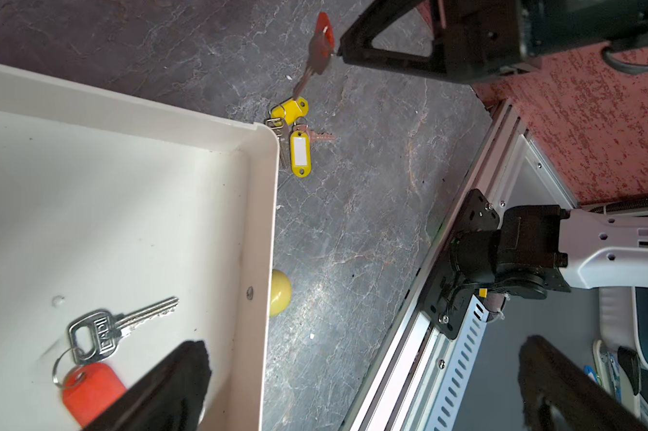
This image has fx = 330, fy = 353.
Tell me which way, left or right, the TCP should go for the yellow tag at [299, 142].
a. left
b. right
a

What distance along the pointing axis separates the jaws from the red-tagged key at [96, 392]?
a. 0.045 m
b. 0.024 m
a

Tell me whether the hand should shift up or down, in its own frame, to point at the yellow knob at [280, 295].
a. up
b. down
b

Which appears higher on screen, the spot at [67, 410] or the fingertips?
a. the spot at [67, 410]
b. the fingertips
b

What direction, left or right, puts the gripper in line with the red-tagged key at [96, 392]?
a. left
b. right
a

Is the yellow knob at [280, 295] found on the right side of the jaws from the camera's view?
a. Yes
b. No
b

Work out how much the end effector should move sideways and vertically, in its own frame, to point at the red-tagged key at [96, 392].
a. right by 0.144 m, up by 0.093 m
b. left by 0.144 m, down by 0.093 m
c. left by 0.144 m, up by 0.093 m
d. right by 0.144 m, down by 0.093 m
b

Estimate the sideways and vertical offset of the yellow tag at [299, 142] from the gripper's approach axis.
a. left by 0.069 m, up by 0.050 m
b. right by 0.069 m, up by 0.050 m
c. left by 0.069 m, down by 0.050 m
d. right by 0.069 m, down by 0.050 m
c

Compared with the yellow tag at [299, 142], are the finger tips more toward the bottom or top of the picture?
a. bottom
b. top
a

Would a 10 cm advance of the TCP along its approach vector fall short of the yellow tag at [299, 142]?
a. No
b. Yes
b

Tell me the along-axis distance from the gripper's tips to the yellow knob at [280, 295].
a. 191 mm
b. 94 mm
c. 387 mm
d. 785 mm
b

